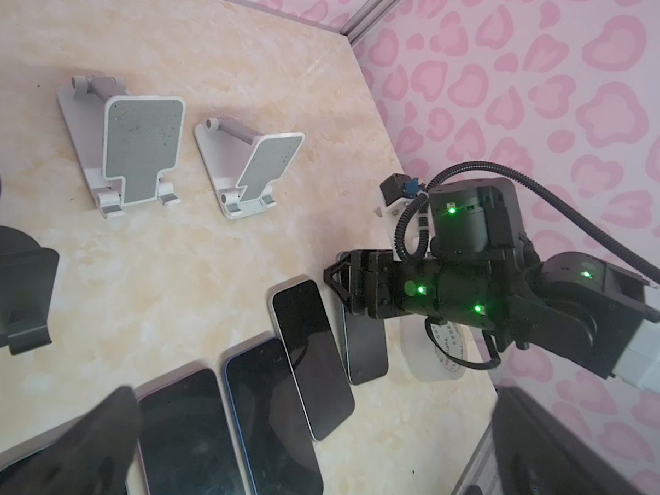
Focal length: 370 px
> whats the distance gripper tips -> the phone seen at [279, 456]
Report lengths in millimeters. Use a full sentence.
The gap from the gripper tips to the phone seen at [279, 456] is around 303 mm.
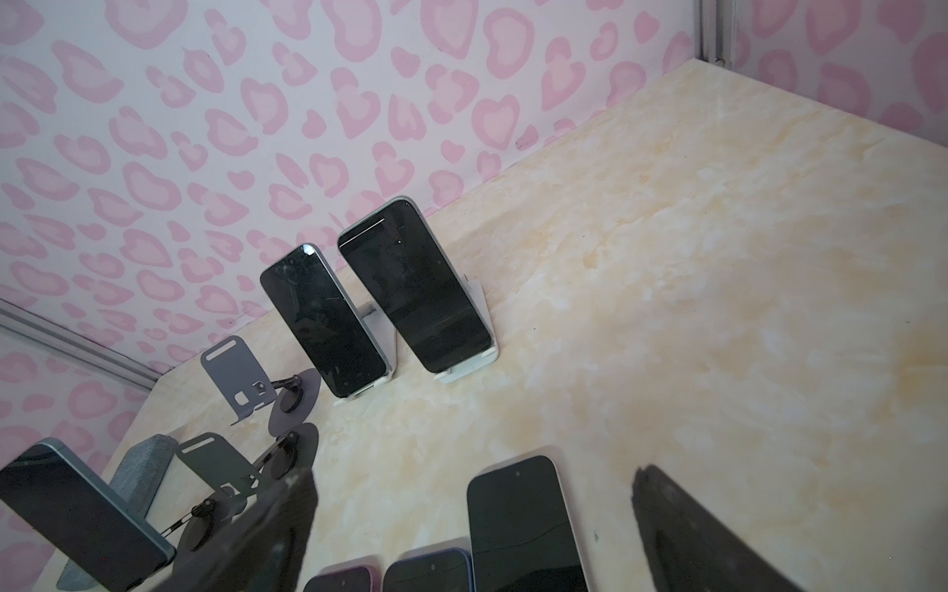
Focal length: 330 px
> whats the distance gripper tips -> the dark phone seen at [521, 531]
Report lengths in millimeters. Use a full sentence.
The gap from the gripper tips to the dark phone seen at [521, 531] is around 153 mm.
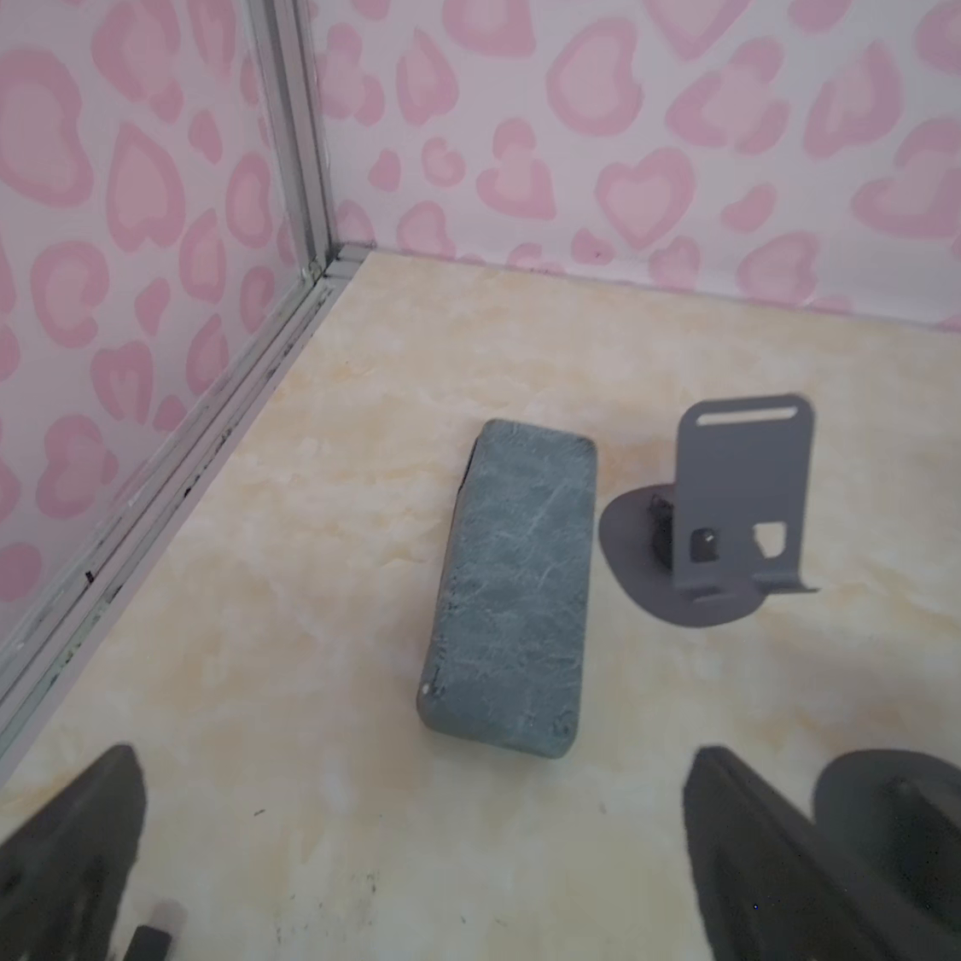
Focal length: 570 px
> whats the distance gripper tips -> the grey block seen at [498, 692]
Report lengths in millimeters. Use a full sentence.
The gap from the gripper tips to the grey block seen at [498, 692] is around 153 mm.
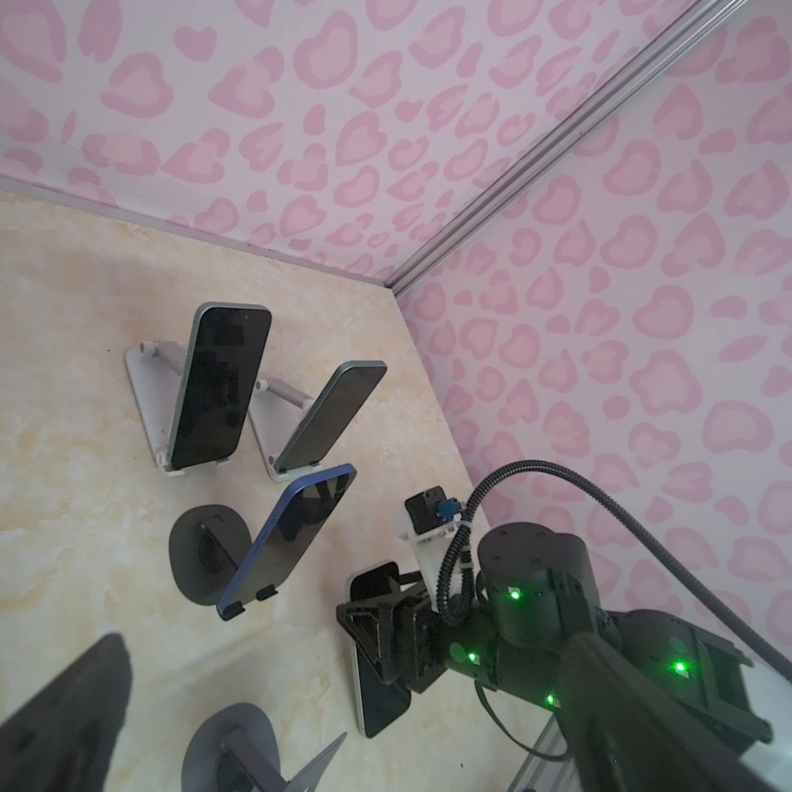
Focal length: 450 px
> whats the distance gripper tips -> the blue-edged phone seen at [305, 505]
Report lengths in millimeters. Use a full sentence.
The gap from the gripper tips to the blue-edged phone seen at [305, 505] is around 227 mm.
